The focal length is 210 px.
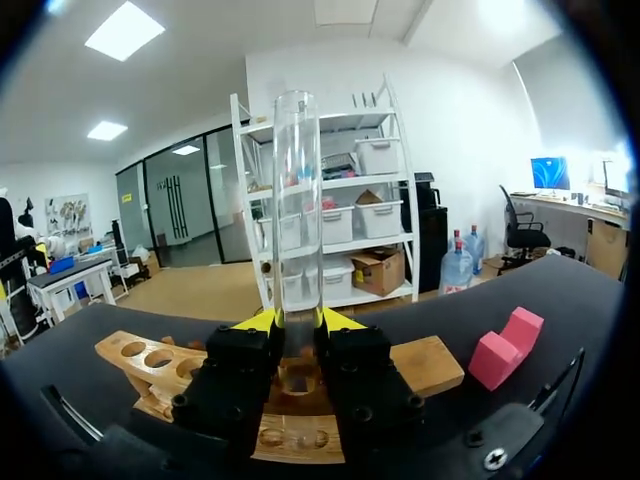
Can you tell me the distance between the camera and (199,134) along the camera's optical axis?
299.9 centimetres

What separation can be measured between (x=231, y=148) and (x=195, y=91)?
1.145 meters

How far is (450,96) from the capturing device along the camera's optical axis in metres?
1.437

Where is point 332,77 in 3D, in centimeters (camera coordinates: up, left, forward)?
(146.6, -24.6, 158.7)

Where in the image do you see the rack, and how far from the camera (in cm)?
(148, 361), 8.1 cm

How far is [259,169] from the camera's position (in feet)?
5.844

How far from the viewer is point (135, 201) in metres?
3.312

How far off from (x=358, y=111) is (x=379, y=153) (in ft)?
1.133

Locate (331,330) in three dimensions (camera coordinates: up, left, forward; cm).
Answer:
(-4.3, -1.1, 8.6)

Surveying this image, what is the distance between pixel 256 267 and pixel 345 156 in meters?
1.006

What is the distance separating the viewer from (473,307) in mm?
209

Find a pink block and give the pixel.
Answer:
[505, 346]

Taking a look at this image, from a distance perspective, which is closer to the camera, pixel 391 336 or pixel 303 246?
pixel 303 246

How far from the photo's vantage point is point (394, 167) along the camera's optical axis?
1243mm

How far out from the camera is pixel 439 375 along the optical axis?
0.068m

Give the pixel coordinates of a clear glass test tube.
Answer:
(297, 210)

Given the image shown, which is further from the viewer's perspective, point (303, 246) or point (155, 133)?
point (155, 133)

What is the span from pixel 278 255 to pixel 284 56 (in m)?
2.313

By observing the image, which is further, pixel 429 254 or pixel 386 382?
pixel 429 254

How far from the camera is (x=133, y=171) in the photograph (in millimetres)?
3212
